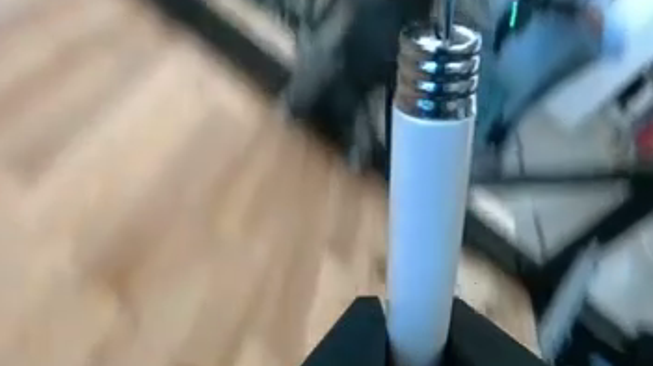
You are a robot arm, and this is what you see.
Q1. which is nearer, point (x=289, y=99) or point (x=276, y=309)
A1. point (x=276, y=309)

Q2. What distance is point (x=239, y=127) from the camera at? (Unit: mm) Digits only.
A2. 625

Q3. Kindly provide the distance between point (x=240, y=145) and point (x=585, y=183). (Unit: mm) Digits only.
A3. 424

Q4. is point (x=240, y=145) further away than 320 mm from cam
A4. Yes.

